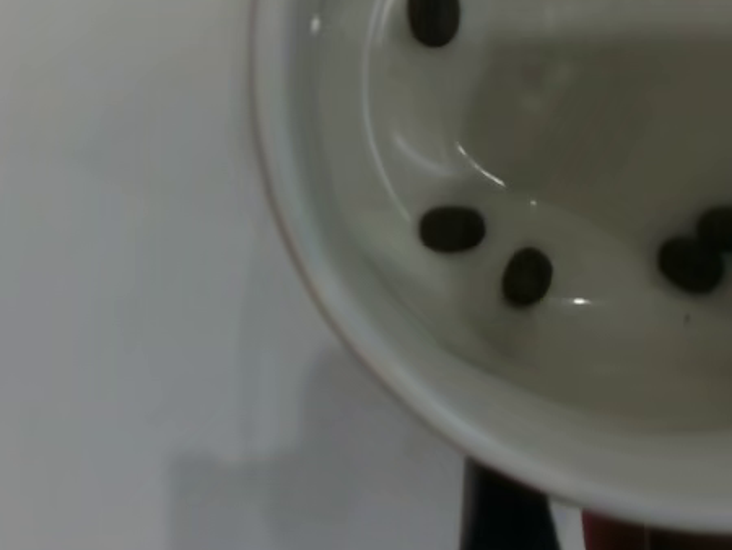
Where along the depth axis is the surface at [70, 461], counting from the camera? 209 millimetres
In terms of distance from the camera, does the surface at [521, 506] exceed the surface at [272, 349]? (yes/no) no
Quick one: depth of the surface at [295, 409]? 201 millimetres
Report the point-to-point distance between the surface at [142, 300] and the surface at [295, 409]. 38 millimetres
Straight-line distance, the surface at [70, 461] to the surface at [521, 506]? 129 millimetres
How far is it from the surface at [231, 139] over to the surface at [272, 349]? 43 millimetres
Range to the surface at [142, 300]? 202 millimetres
